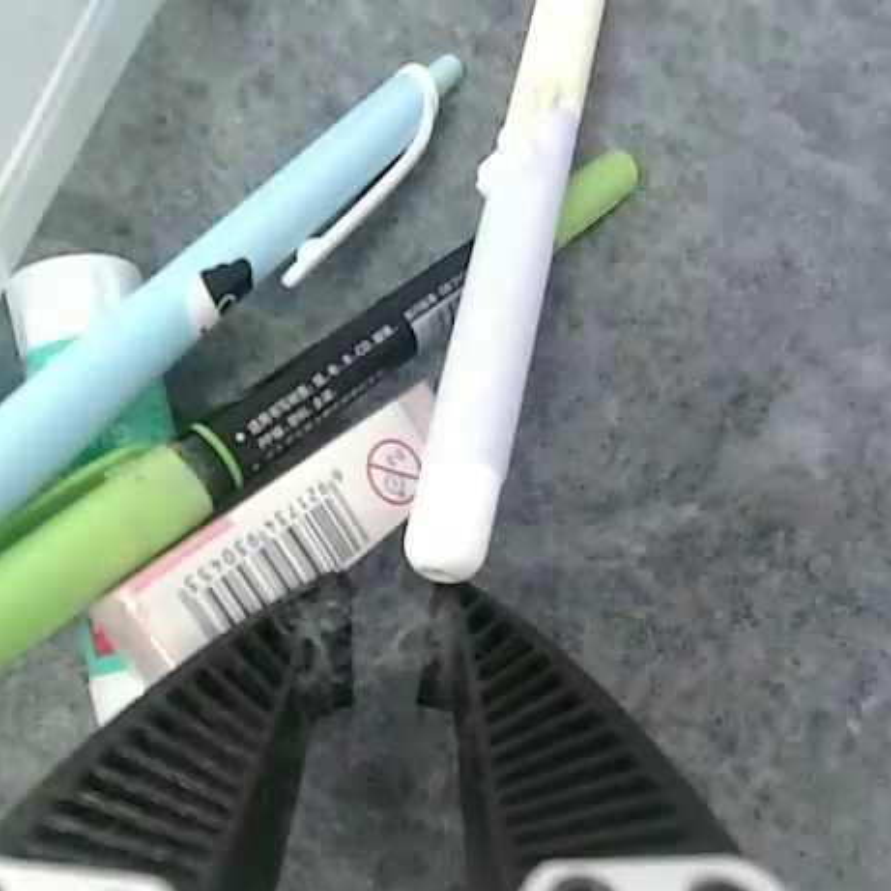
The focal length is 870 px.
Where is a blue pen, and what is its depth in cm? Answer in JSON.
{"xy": [111, 385], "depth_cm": 12.5}
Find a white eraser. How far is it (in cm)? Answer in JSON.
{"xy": [275, 561], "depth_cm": 12.6}
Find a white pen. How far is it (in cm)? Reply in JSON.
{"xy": [505, 331], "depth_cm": 13.3}
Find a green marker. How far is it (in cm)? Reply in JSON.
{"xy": [70, 561], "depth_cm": 12.0}
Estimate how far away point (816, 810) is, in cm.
15.0
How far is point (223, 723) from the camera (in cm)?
10.0
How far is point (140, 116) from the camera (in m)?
0.153
